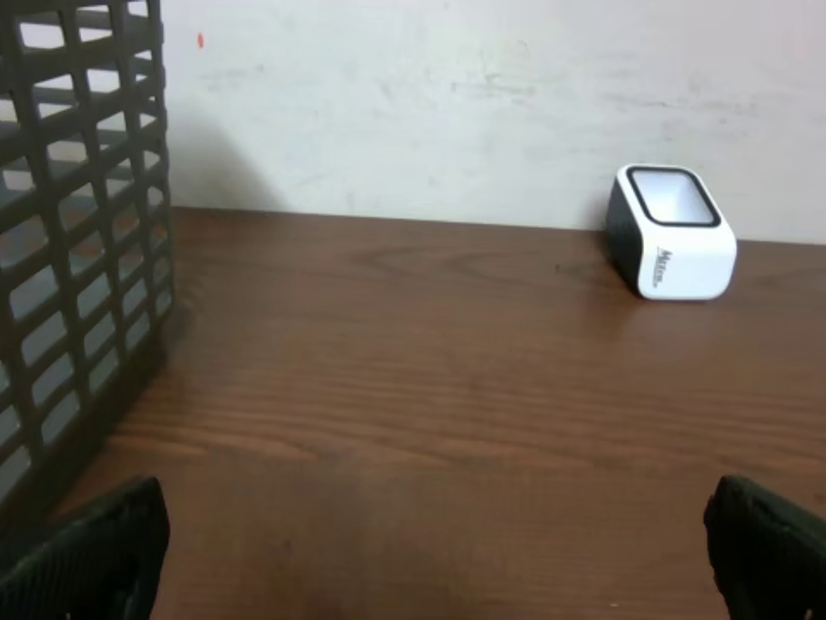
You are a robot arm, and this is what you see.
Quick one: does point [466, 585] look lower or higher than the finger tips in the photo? lower
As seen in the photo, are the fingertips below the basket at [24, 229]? yes
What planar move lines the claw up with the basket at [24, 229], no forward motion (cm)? left: 16.8, up: 0.2
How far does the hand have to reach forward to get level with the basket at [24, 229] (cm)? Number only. 15.0
